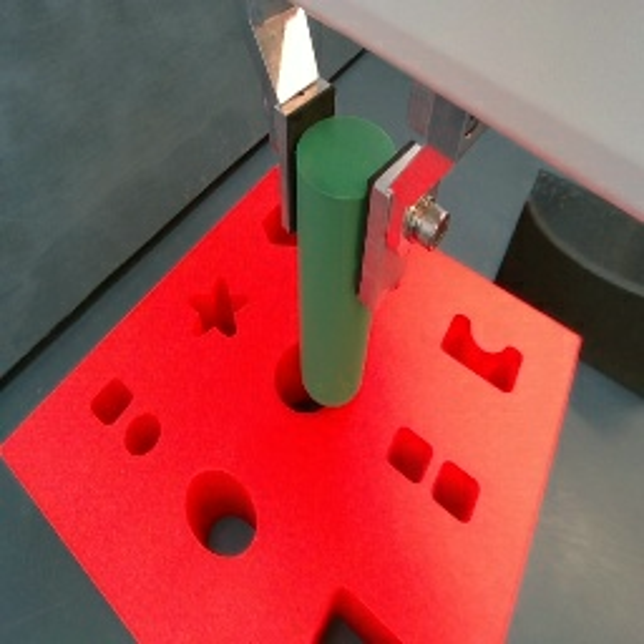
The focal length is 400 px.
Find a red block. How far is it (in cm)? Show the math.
Position in the image: (408, 511)
Edge pixels: (94, 350), (525, 562)
Apparent size = √((525 − 94)² + (562 − 350)²) = 480 px
Actual size ≈ 23.4 cm
Depth = focal length × actual size / apparent size = 400 × 23.4 / 480 = 19.5 cm
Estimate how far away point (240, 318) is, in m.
0.235
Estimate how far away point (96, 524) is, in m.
0.177
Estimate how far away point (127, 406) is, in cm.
22.7
